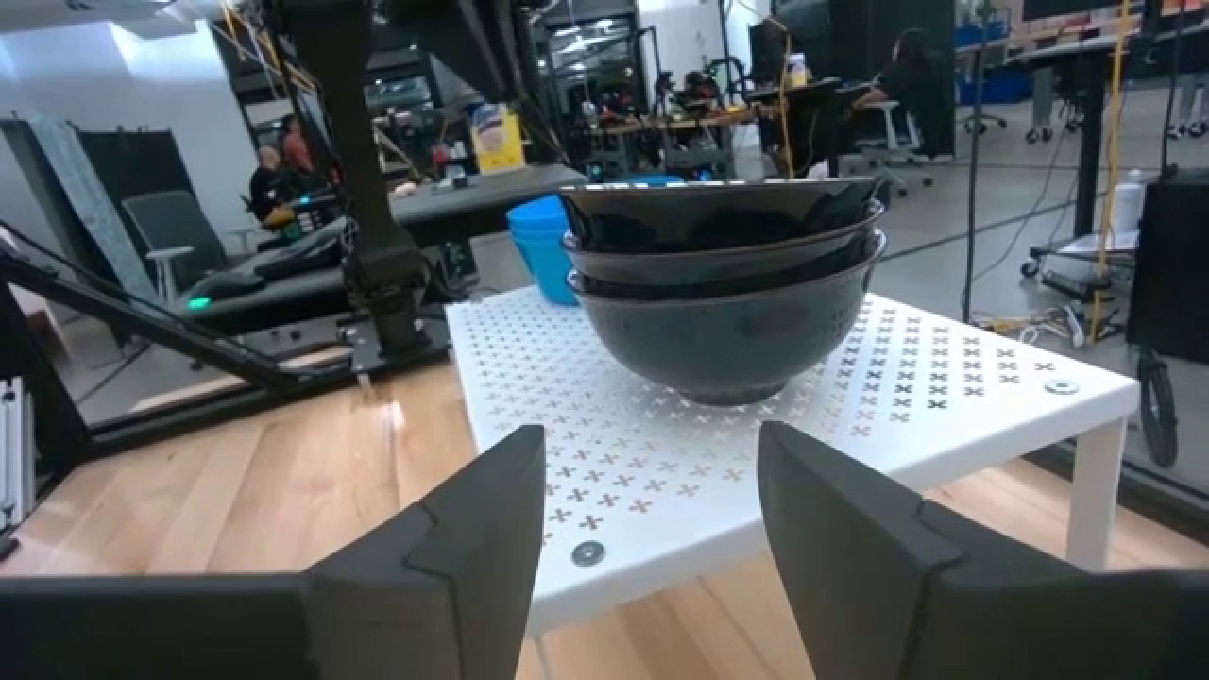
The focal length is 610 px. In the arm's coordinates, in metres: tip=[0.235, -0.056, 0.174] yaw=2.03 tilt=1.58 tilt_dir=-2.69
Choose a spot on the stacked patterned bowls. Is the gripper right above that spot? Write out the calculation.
Stacked patterned bowls: at (728, 255)
Going straight down, the gripper lands: below the image
Error right in the image ≈ 0.030 m
Error up in the image ≈ 0.082 m
Image right, in the arm's axes = (cos(yaw), sin(yaw)) = (cos(2.03), sin(2.03)) = (-0.443, 0.896)
Image up, in the arm's axes = (-sin(yaw), cos(yaw)) = (-0.896, -0.443)
Move = error right · image right + error up · image up = 0.030 · (-0.443, 0.896) + 0.082 · (-0.896, -0.443) = (-0.087, -0.009) m
New position = tip + move = (0.235, -0.056) + (-0.087, -0.009) = (0.148, -0.065) m
Distance to move = √((-0.087)² + (-0.009)²) = 0.087 m
Lined up (within 0.02 m)? 0.087 ≥ 0.02, so no
